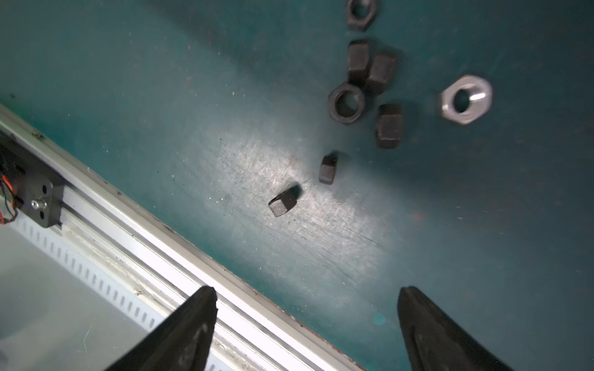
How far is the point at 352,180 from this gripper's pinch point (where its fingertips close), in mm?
92

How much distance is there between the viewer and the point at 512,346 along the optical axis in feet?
0.528

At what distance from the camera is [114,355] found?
0.937 ft

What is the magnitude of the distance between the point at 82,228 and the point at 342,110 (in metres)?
0.316

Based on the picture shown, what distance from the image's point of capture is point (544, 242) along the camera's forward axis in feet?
0.461

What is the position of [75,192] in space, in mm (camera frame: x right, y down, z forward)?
(-254, 11, 233)

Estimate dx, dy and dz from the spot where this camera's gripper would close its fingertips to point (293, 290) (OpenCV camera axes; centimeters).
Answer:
(-0.9, 4.5, 10.1)

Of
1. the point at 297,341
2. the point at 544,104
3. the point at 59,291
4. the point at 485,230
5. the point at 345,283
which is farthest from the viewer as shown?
the point at 59,291

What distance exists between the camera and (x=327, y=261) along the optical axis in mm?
181

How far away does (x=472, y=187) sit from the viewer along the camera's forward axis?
0.143m

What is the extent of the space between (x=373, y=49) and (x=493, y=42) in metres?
0.069

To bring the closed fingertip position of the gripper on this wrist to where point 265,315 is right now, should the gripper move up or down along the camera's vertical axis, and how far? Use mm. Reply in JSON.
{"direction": "down", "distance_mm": 76}

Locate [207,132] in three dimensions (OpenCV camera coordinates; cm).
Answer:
(-8.2, -4.0, 18.0)

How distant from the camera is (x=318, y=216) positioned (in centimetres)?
17.4

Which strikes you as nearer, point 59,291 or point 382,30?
point 382,30

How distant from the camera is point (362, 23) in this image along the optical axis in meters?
0.132

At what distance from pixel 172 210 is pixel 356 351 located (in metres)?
0.218

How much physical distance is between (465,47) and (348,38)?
0.235 ft

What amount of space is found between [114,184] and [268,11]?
0.720 feet

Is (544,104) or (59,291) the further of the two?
(59,291)

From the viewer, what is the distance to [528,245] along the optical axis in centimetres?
14.3

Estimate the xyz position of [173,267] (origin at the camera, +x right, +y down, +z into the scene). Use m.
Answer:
(-0.139, 0.086, 0.224)

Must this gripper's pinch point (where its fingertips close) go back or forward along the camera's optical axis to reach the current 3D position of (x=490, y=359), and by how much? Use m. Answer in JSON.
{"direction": "back", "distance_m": 0.036}

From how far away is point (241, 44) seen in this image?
15.7 centimetres

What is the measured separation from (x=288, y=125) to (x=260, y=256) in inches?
4.54

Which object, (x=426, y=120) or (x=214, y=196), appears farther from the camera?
(x=214, y=196)

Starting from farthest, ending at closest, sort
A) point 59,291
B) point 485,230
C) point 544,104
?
point 59,291 > point 485,230 > point 544,104
